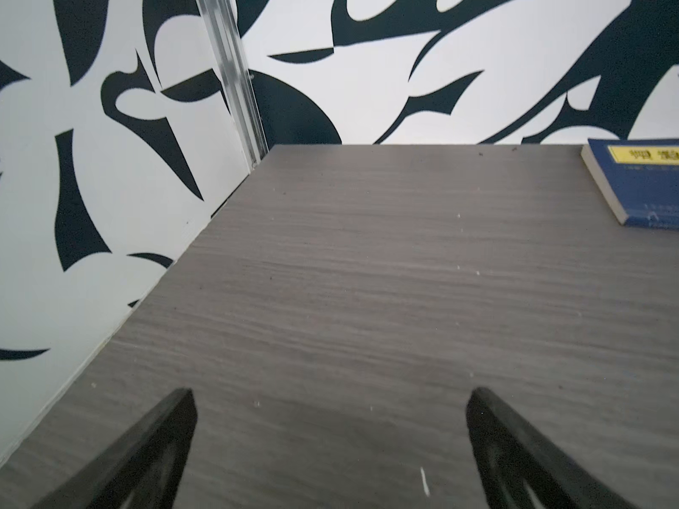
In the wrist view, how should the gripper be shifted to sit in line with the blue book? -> right: 31.7 centimetres and up: 1.8 centimetres
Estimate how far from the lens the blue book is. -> 26.7 centimetres
